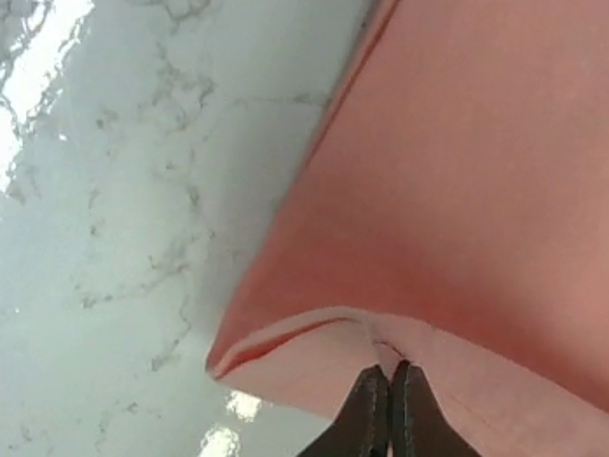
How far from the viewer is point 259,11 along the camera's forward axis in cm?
21.9

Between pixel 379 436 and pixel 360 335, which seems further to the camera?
pixel 360 335

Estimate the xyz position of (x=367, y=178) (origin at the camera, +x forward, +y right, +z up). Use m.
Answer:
(0.237, 0.022, 0.017)

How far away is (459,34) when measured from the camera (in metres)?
0.23

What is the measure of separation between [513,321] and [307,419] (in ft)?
0.29

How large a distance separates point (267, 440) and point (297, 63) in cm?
13.7

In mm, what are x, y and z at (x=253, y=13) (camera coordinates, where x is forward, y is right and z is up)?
(219, -15, 65)

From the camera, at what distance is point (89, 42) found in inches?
8.40

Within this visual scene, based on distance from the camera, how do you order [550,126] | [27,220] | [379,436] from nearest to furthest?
[379,436]
[27,220]
[550,126]

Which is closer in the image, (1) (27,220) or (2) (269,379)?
(1) (27,220)

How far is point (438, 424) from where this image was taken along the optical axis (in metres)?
0.10

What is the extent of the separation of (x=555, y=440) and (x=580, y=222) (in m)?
0.09

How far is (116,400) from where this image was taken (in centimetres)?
24.3

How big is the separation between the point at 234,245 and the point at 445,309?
0.272ft

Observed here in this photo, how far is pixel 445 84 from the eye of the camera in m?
0.23

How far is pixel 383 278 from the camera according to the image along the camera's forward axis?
247 millimetres

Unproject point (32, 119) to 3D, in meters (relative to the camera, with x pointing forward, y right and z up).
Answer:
(0.216, -0.079, 0.031)

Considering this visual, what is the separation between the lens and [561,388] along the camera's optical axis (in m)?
0.27

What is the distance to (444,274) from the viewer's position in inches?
9.90

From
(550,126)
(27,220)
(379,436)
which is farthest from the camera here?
(550,126)

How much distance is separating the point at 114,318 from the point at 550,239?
0.529ft

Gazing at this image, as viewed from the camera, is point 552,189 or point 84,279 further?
point 552,189

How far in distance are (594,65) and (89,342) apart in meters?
0.20
